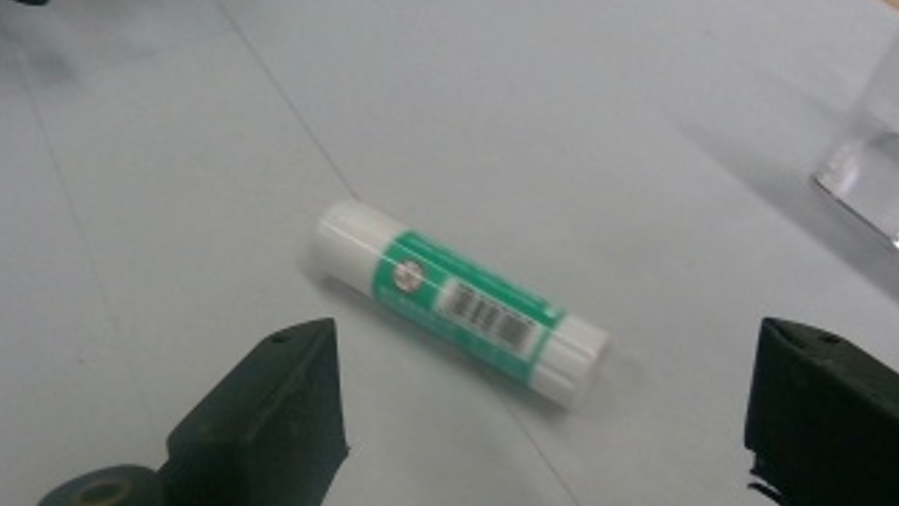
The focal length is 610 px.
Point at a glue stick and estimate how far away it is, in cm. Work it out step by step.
Position in the image: (515, 330)
Edges: (322, 224), (590, 372)
Span in the image = √((590 - 322)² + (372 - 224)²) = 306 px
True span ≈ 9.4 cm
Distance from the camera = focal length · true span / span in the image = 610 · 9.4 / 306 = 18.7 cm
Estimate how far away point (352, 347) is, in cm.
19.4
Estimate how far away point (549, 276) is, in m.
0.21
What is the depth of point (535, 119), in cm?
25.9
